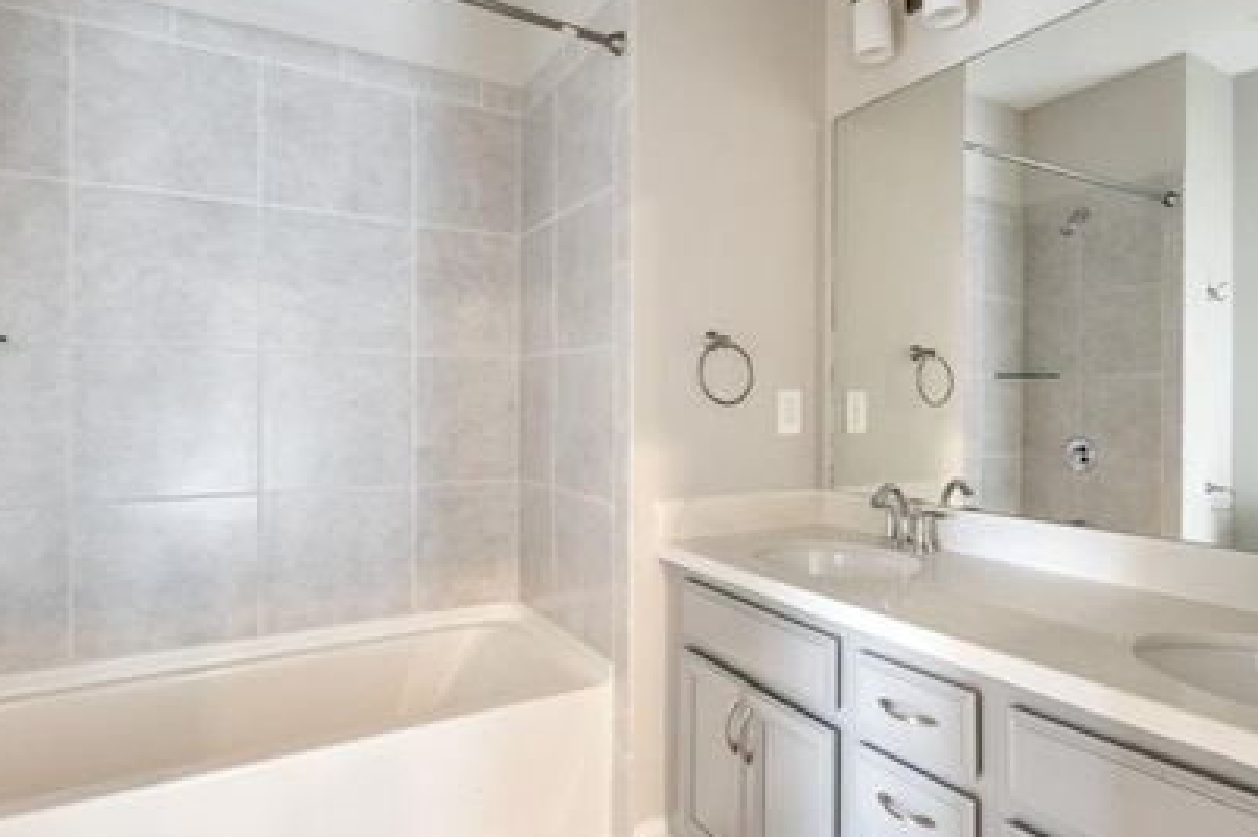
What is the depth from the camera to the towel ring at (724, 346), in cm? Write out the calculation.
Edge pixels: (724, 332), (724, 408)
Actual size parallel to the image plane ≈ 19.8 cm
Size in the image = 408 - 332 = 76 px
Focal length ≈ 800 px
Distance = focal length * actual size / size in the image = 800 * 19.8 / 76 = 208.4 cm
